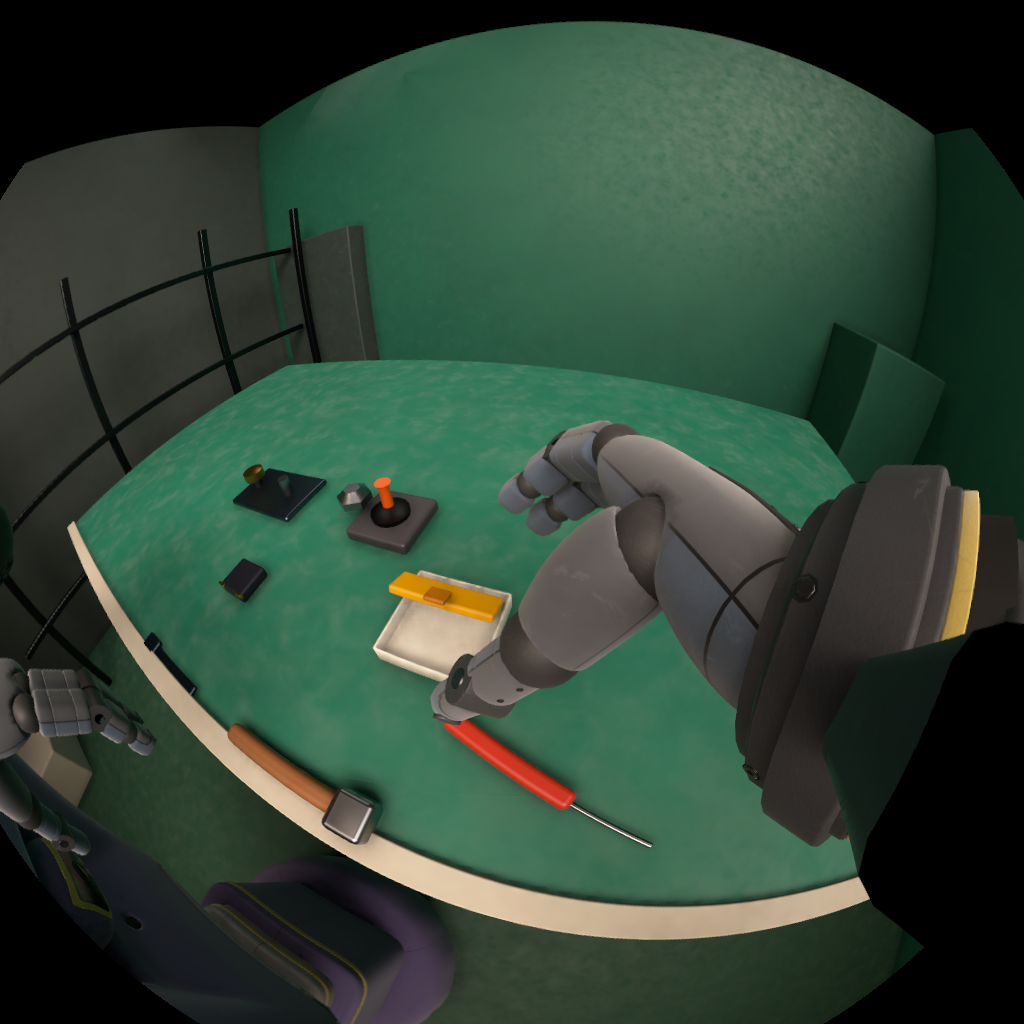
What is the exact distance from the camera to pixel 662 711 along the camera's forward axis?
0.258 meters

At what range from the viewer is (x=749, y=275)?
1091mm

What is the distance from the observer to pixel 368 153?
3.621 feet

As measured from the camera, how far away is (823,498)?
1.563 feet

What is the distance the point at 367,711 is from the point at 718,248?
5.992ft

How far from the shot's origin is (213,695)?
0.808ft

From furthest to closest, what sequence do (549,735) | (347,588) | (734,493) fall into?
(347,588) → (549,735) → (734,493)

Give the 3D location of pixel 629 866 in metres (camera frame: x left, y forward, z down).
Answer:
(-0.084, 0.160, 0.255)

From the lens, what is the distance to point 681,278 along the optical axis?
1222mm

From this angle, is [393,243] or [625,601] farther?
[393,243]

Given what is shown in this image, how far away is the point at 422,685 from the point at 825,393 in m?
1.910

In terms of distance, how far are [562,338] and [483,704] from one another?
5.747 ft

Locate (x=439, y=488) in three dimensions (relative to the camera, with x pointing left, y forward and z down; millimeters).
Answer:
(102, 501, -33)

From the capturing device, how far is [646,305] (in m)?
1.358

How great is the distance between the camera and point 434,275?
153.2 centimetres

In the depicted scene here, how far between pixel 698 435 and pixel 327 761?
74.3cm

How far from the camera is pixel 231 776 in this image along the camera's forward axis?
71.0cm

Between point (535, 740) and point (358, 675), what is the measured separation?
0.167 metres

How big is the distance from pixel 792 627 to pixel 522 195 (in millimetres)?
1819

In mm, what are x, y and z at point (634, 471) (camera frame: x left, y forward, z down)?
(-30, 84, -10)

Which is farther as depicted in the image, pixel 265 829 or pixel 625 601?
pixel 265 829

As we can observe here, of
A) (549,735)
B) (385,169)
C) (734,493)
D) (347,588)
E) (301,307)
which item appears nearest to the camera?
(734,493)

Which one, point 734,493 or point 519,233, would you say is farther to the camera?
point 519,233
